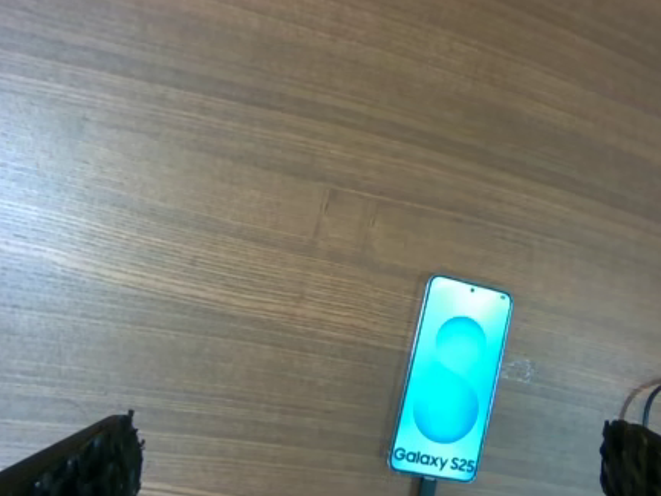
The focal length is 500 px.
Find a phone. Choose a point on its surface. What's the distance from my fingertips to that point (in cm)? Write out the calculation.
Where the fingertips would meet: at (375, 446), depth ~ 9.5 cm
Phone: at (465, 310), depth ~ 37.6 cm
Ahead = object depth - fingertip depth = 37.6 - 9.5 = 28.1 cm
Right of the fingertips ~ 6.5 cm
Down from the fingertips ~ -0.4 cm
Total distance = sqrt(ahead**2 + right**2 + down**2) = sqrt(28.1**2 + 6.5**2 + (-0.4)**2) = 28.8 cm
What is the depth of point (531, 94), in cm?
41.0
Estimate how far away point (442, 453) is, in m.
0.36
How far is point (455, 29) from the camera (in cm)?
39.5
